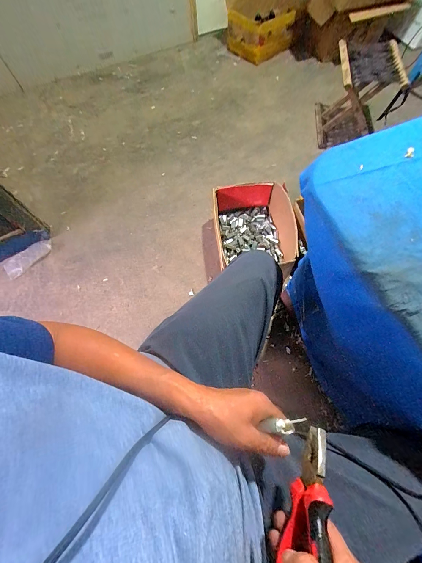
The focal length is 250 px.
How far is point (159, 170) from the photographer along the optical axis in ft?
4.286

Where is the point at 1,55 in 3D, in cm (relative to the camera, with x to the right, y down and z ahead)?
(-123.0, -132.4, 146.0)

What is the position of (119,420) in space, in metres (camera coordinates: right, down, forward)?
(-0.098, 0.149, 0.267)

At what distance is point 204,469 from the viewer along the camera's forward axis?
259 millimetres

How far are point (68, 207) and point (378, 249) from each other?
1.313 meters

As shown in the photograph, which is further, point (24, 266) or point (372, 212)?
point (24, 266)

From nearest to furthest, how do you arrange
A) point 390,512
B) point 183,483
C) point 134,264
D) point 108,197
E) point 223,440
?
point 183,483
point 223,440
point 390,512
point 134,264
point 108,197

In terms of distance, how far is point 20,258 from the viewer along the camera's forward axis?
3.653 ft

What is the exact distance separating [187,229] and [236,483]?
39.26 inches

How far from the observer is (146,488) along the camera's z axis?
0.226m

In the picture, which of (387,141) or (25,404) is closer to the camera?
(25,404)

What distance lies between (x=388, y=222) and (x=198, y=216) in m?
0.888

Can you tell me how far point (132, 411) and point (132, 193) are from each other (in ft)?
3.867

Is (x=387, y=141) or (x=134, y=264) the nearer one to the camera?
(x=387, y=141)

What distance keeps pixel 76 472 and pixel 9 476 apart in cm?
5.3

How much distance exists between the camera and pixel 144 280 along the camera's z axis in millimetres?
1071

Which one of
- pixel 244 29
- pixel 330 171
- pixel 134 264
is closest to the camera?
pixel 330 171

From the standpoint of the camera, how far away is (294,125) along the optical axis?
137.7 centimetres

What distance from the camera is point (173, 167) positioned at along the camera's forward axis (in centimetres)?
132.6

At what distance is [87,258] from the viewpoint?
110.5cm

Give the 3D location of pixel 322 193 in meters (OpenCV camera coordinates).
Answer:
(0.193, -0.152, 0.429)

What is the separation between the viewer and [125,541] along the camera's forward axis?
20.1 cm

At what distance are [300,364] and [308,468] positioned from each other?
0.691m
